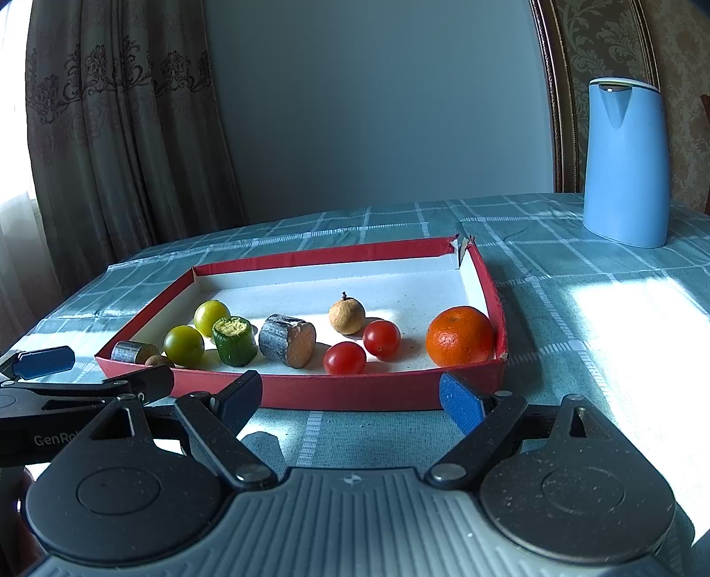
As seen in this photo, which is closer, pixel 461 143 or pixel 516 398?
pixel 516 398

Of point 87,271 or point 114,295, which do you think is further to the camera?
point 87,271

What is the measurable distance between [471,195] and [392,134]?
0.330m

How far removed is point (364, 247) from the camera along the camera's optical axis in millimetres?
337

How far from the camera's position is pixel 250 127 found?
3.819ft

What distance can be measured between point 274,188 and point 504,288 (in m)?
1.157

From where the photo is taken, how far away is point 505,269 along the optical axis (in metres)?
0.315

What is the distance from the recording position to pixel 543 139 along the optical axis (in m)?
0.821

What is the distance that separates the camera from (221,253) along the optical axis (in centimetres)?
51.8

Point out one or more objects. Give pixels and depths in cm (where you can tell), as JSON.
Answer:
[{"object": "green cucumber chunk", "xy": [234, 340], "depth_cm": 23.8}, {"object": "light blue kettle", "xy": [625, 162]}, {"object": "small brown fruit", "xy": [346, 316], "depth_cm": 25.3}, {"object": "orange", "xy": [460, 336], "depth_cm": 18.7}, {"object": "shallow red tray", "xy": [355, 393], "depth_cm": 17.6}]

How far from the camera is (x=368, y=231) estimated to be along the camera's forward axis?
19.23 inches

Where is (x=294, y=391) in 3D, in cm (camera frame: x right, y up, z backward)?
(-3.2, -5.4, -18.3)

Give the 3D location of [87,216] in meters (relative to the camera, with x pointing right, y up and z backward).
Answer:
(-0.789, 0.243, -0.747)

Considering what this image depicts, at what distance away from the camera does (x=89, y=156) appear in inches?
27.31

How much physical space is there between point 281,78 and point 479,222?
1.011 meters

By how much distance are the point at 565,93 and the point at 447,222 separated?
26.26 inches

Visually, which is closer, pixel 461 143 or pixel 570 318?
pixel 570 318

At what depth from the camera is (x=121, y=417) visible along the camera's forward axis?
0.232ft
